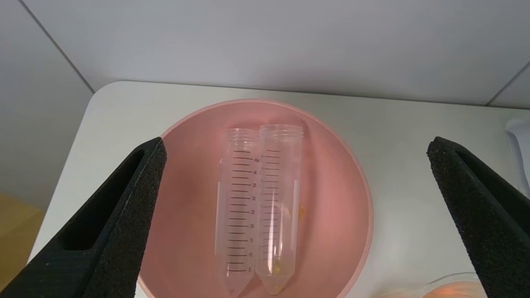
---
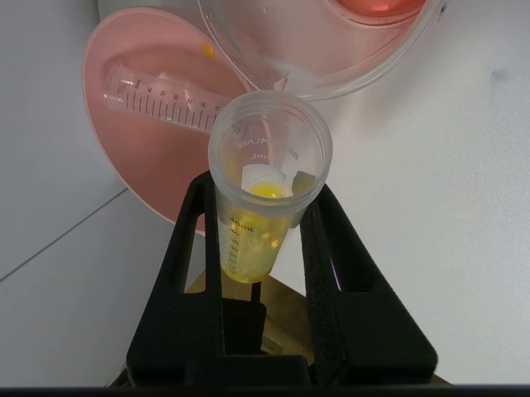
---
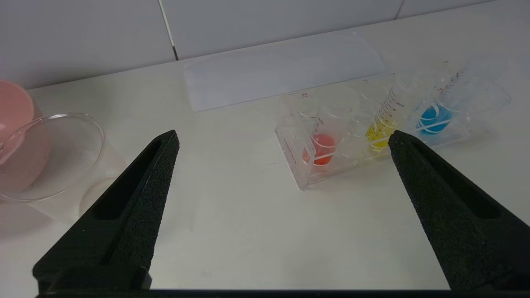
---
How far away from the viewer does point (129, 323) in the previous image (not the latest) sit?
Somewhere near 0.625 m.
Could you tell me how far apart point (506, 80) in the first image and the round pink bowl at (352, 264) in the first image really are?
Looks like 0.227 m.
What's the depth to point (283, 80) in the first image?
Point (283, 80) in the first image sits about 0.314 m away.
